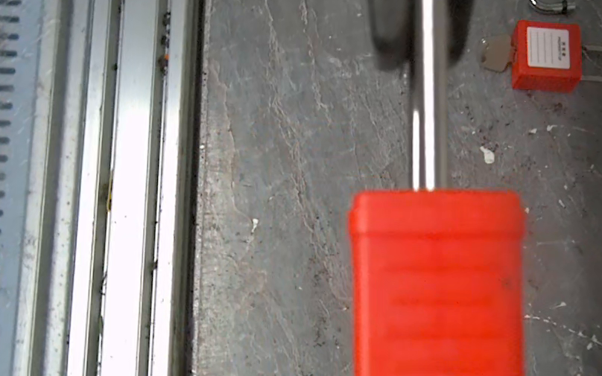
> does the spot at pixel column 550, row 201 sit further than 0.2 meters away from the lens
Yes.
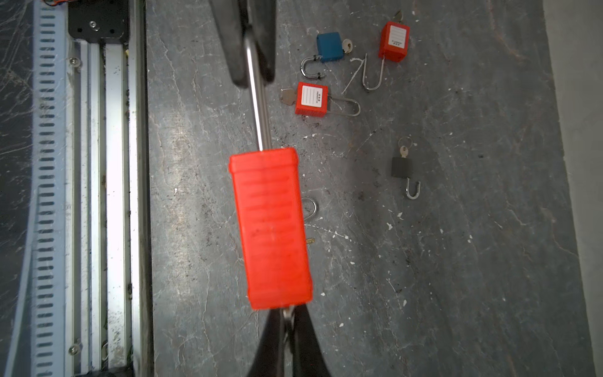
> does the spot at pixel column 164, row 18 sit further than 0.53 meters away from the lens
No.
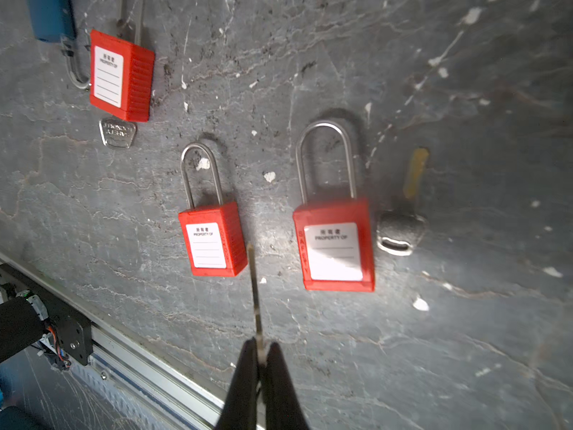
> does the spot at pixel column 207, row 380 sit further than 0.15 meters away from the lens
Yes.
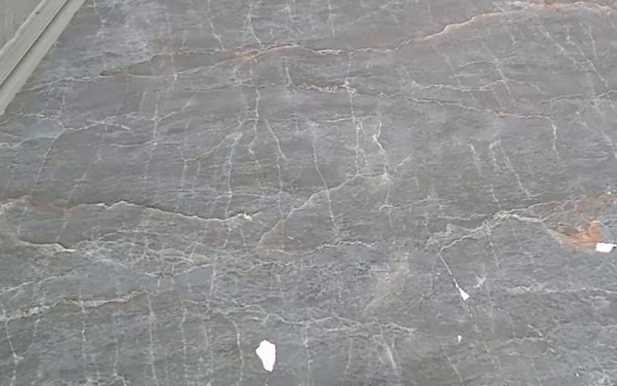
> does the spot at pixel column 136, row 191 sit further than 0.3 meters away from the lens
No.
